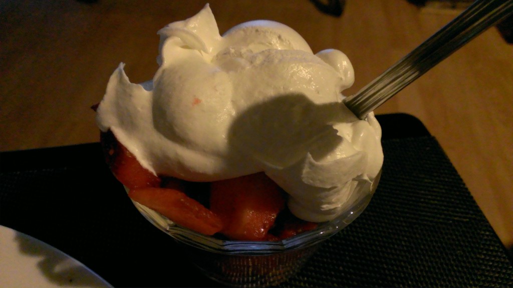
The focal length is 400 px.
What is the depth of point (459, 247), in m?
0.199
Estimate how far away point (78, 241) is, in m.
0.196
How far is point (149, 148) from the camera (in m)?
0.136
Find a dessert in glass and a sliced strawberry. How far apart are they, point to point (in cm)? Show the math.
Dessert in glass: pixel (242, 147), depth ≈ 13.5 cm
Sliced strawberry: pixel (178, 209), depth ≈ 13.5 cm
Offset across the image ≈ 3.0 cm
Depth offset = 13.5 − 13.5 = 0.0 cm
Total distance = √(offset across the image² + depth offset²) = √(3.0² + 0.0²) = 3.0 cm
